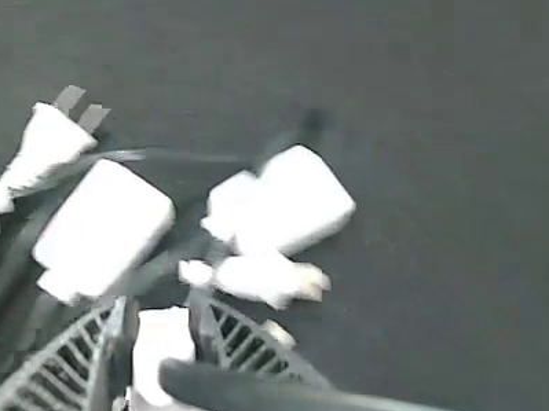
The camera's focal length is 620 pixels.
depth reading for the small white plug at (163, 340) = 12 cm.
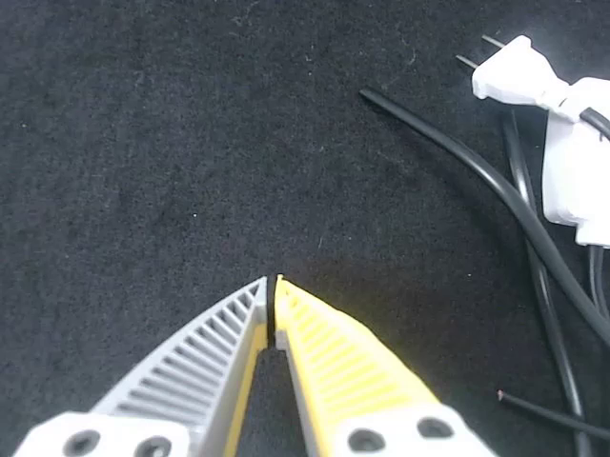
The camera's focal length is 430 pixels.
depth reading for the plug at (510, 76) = 15 cm.
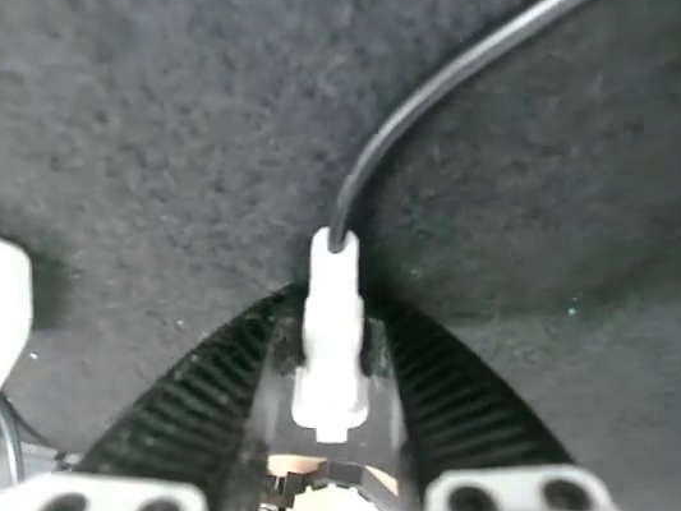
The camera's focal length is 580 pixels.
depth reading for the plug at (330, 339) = 11 cm.
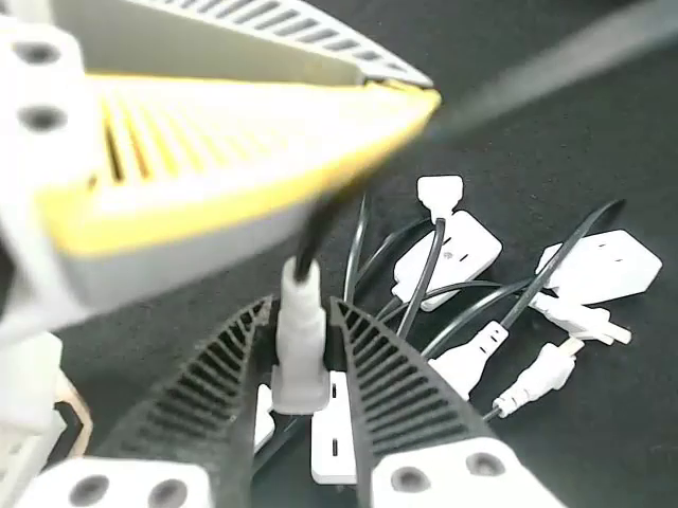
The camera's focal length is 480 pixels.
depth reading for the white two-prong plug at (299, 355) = 12 cm.
